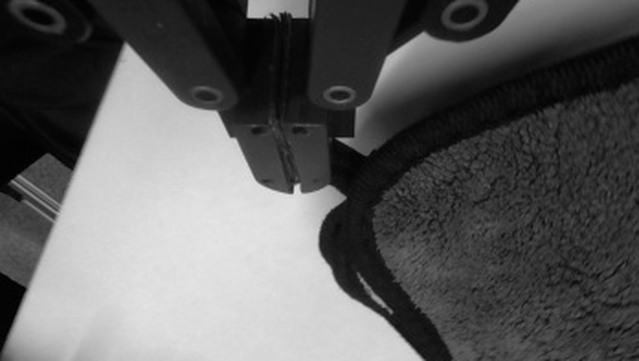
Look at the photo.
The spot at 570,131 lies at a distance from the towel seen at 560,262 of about 4.7cm.
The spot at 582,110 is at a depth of 9.2cm.
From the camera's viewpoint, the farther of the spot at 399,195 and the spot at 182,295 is the spot at 182,295.
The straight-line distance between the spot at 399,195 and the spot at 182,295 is 14.1cm.
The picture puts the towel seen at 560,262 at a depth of 11.9cm.
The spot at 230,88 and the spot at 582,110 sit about 8.2cm from each other.
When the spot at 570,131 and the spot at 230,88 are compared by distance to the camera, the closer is the spot at 230,88.
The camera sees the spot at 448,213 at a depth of 11.5cm.
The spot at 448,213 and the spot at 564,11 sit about 6.4cm from each other.
